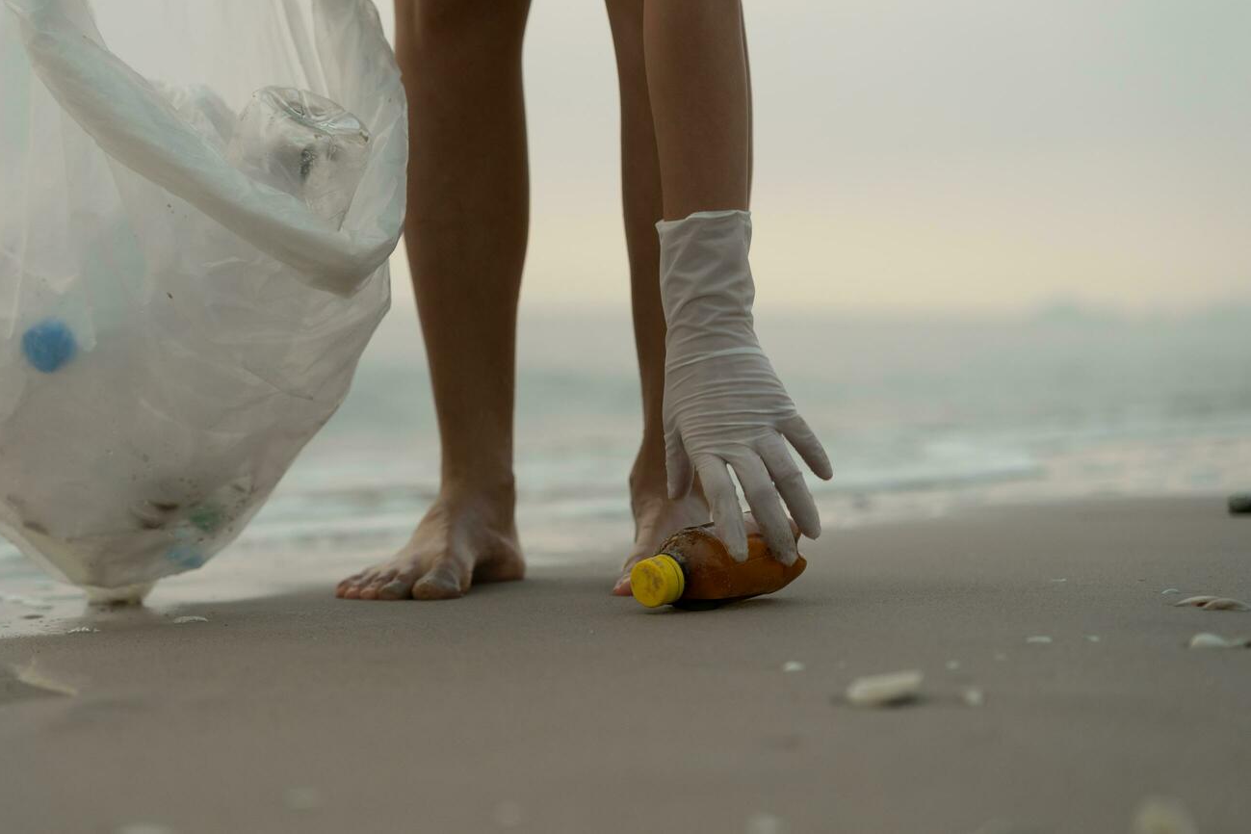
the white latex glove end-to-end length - 0.8 ft
